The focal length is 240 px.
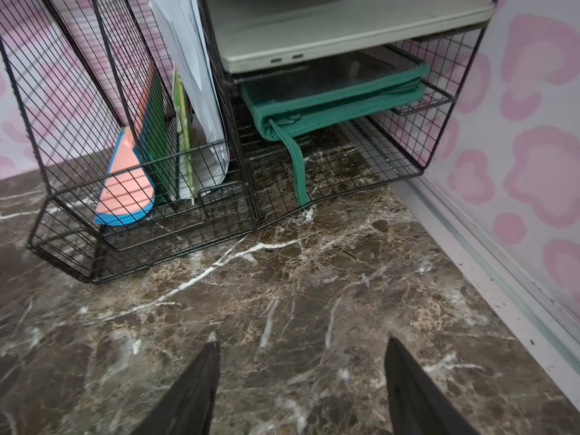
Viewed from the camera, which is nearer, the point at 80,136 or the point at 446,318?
the point at 446,318

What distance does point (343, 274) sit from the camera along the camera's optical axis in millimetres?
235

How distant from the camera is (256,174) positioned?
0.33 metres

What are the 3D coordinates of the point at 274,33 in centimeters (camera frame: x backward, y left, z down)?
(-17.9, 1.2, -12.6)

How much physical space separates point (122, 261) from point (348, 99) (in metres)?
0.29

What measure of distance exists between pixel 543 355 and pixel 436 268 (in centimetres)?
8.6

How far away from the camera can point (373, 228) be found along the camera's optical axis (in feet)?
0.86

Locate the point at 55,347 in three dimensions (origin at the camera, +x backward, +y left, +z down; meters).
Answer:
(-0.220, 0.215, 0.111)

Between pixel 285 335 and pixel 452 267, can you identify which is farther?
pixel 452 267

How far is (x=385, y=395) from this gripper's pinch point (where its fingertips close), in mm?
124

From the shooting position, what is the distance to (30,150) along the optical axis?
42.0 centimetres

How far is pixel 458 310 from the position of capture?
20.5 cm

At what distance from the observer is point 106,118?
0.43m

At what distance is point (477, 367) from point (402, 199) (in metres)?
0.16

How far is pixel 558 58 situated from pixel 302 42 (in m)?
0.22

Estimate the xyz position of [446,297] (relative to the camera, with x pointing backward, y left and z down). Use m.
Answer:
(-0.213, -0.136, 0.065)

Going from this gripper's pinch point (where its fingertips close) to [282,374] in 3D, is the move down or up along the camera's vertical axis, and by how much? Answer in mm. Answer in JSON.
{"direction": "down", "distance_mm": 63}

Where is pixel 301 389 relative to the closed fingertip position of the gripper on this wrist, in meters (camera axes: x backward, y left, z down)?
(-0.088, -0.004, 0.069)

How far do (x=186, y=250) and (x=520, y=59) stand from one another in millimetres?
371

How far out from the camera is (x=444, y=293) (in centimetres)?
21.5

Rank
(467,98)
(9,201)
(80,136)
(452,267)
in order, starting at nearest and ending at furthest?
1. (452,267)
2. (467,98)
3. (9,201)
4. (80,136)

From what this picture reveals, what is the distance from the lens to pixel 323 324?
20.9cm

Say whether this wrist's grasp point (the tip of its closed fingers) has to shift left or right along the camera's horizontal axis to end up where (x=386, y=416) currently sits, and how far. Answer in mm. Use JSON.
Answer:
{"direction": "right", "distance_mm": 63}

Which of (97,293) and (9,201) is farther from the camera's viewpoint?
(9,201)

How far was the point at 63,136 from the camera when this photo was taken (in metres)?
0.43

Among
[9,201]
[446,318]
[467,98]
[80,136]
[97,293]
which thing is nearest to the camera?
[446,318]

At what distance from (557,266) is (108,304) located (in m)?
0.45
